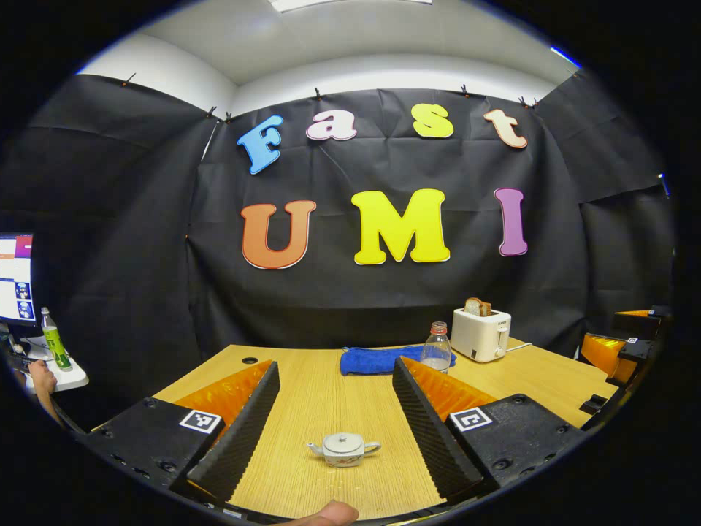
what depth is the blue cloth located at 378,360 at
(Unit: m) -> 0.616 m
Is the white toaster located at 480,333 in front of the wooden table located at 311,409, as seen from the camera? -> no
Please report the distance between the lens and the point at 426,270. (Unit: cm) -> 75.8 cm
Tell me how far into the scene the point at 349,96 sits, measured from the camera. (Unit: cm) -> 93.5 cm
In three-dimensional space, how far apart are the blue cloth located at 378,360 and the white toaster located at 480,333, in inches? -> 11.9 in
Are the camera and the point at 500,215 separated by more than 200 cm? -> no
